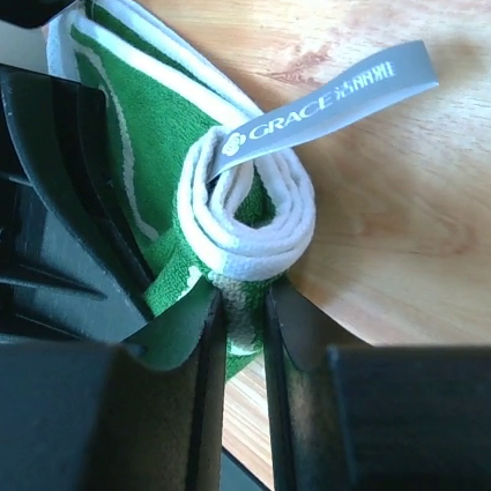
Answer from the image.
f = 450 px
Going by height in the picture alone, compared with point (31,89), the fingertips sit lower.
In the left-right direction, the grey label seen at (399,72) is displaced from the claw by 4 centimetres right.
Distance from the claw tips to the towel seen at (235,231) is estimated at 3 centimetres.
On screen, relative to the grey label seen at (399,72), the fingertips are lower.
